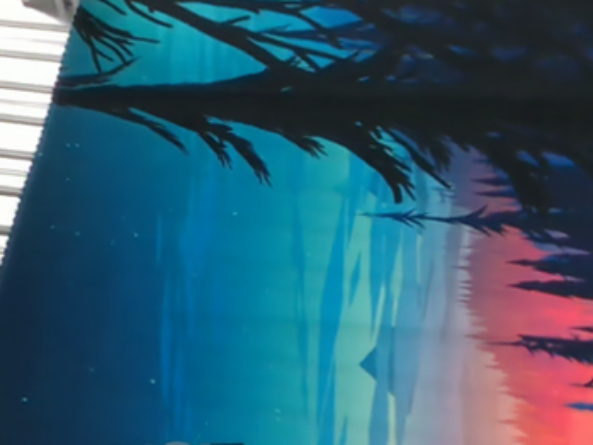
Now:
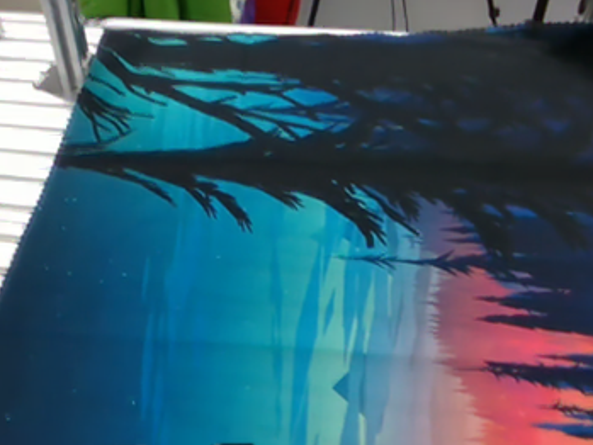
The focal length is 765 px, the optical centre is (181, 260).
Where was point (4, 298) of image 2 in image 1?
[10, 262]
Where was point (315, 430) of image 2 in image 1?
[343, 412]
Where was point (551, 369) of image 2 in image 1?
[586, 343]
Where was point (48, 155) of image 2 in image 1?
[45, 89]
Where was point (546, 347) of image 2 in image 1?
[581, 318]
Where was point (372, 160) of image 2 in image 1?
[400, 97]
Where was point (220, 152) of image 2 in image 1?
[233, 85]
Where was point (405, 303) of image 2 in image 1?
[435, 267]
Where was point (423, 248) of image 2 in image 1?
[455, 203]
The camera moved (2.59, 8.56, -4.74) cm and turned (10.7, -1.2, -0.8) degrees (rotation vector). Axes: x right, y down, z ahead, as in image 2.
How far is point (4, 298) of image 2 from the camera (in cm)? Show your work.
Same point in image 1: (10, 262)
Lens distortion: small
With the camera's turn undone = (10, 262) rotated by (-10.7, 1.2, 0.8) degrees = (23, 404)
Parallax in y = 404 − 298 = 106 px
Pixels from centre = 404 − 260 = 144 px
Depth = (focal length × move down − pixels from centre × move ahead) / parallax = (765 × 8.56 − 144 × (-4.74)) / 106 = (6548.4 − (-682.56)) / 106 = 7230.96 / 106 = 68.2 cm
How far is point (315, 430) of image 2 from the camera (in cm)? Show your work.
Same point in image 1: (343, 412)
Lens distortion: small
With the camera's turn undone = (343, 412) rotated by (-10.7, 1.2, 0.8) degrees = (366, 572)
Parallax in y = 572 − 430 = 142 px
Pixels from centre = 572 − 260 = 312 px
Depth = (focal length × move down − pixels from centre × move ahead) / parallax = (765 × 8.56 − 312 × (-4.74)) / 142 = (6548.4 − (-1478.88)) / 142 = 8027.28 / 142 = 56.5 cm
